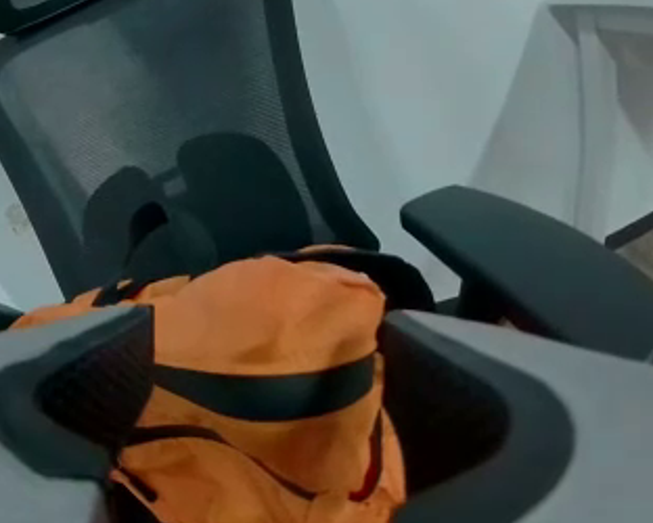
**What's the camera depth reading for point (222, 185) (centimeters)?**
41.2

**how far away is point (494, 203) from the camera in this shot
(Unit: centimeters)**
29.0

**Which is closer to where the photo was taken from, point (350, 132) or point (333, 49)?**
point (333, 49)

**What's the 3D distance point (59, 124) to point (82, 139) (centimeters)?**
5.2

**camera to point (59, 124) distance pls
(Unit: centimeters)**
34.6

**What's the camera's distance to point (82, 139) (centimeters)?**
36.1

